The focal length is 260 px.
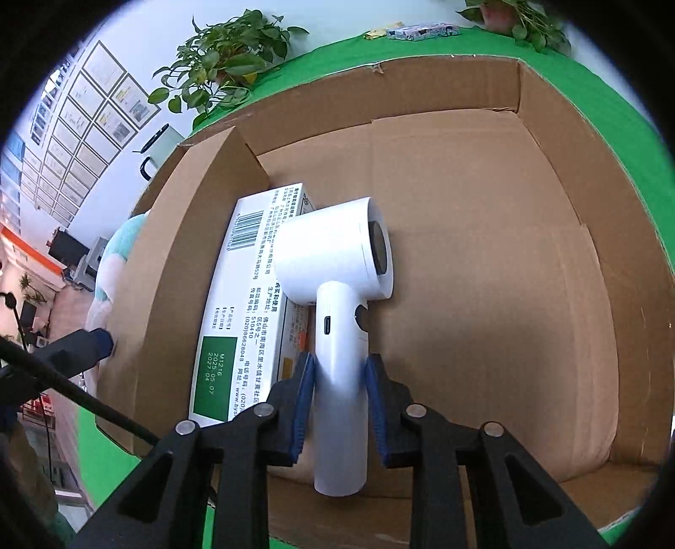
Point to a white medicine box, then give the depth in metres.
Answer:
(236,304), 0.147 metres

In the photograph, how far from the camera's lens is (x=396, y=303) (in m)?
0.15

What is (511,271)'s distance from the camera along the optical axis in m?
0.13

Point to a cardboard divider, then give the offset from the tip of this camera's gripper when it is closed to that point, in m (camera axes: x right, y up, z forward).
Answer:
[177, 253], offset (-0.106, 0.062, 0.013)

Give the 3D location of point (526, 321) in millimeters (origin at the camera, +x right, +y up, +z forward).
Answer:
(108, -16, 120)

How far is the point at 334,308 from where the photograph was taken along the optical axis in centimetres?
12.3

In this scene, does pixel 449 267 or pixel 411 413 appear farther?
pixel 449 267

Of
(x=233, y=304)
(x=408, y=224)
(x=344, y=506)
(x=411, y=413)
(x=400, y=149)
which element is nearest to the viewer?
(x=411, y=413)

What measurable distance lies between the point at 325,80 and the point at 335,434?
30.3 centimetres

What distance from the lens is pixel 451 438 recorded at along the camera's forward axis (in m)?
0.06

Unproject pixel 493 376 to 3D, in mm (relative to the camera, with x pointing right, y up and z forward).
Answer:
(84, -46, 118)

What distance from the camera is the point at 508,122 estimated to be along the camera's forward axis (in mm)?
177

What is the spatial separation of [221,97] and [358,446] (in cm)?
90.1

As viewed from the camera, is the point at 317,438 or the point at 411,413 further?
the point at 317,438

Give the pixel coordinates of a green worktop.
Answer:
[591, 93]

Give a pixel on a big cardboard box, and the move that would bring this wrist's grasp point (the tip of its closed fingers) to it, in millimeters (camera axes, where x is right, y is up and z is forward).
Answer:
[506,253], offset (106, 62, 10)

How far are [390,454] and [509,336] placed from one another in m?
0.10

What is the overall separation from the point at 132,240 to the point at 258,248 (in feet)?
0.39

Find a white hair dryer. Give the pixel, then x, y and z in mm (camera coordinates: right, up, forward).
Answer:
[337, 295], at (-1, -2, 124)

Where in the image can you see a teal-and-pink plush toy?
[115,262]

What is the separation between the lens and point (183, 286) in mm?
146

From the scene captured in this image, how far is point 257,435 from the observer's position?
0.07m

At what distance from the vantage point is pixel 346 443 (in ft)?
0.34
